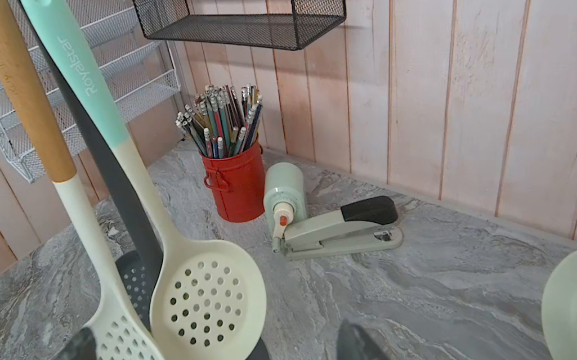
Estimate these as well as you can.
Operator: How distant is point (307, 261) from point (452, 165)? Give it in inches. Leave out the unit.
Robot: 9.6
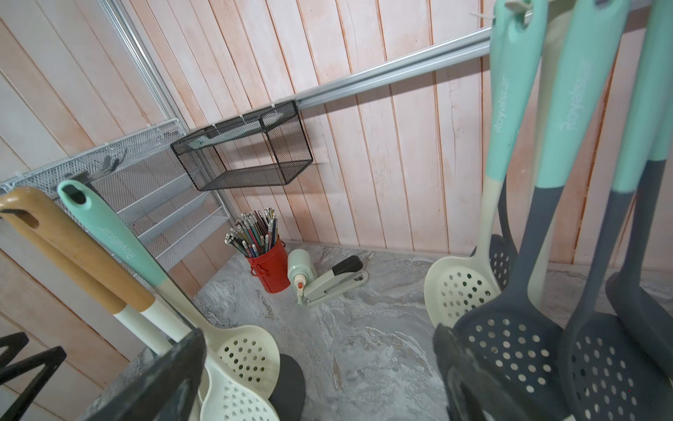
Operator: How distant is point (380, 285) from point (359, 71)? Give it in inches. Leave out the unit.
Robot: 15.9
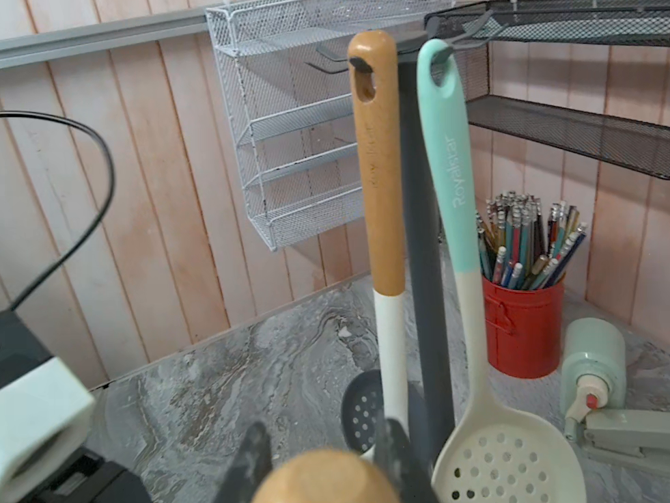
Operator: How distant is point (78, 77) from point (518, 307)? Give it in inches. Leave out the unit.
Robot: 24.3
